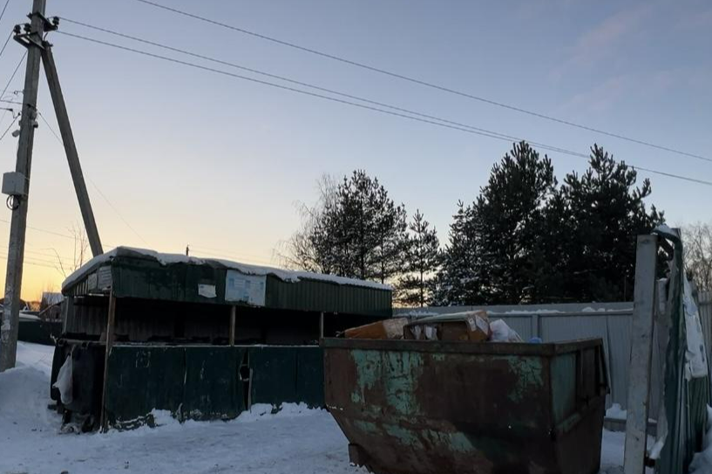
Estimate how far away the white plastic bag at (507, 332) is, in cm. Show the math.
Edges: (490, 340), (523, 340)
Real size ~ 33.6 cm
Size in the image = 523 - 490 = 33 px
Focal length ~ 550 px
Distance from the camera = focal length * real size / size in the image = 550 * 33.6 / 33 = 560.0 cm
